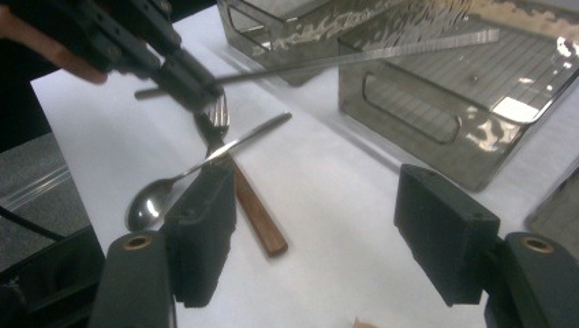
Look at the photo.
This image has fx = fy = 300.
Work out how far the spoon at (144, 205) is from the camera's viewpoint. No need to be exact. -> 25 centimeters.
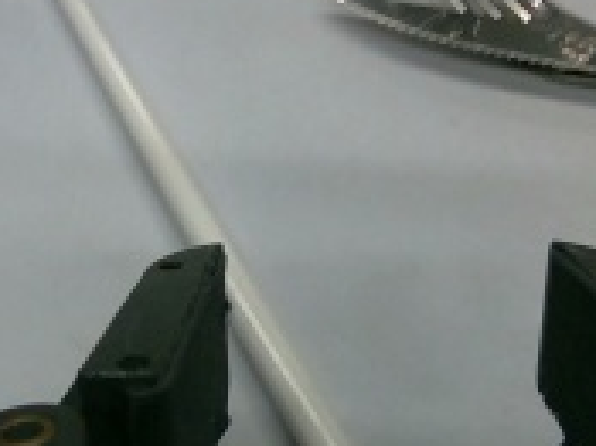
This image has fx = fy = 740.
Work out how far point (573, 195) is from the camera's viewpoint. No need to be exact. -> 15 centimeters.
